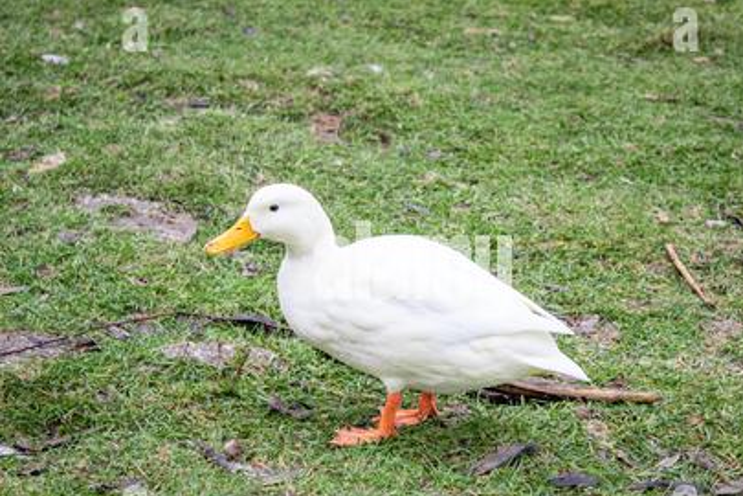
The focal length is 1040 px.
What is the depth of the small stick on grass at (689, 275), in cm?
475.2
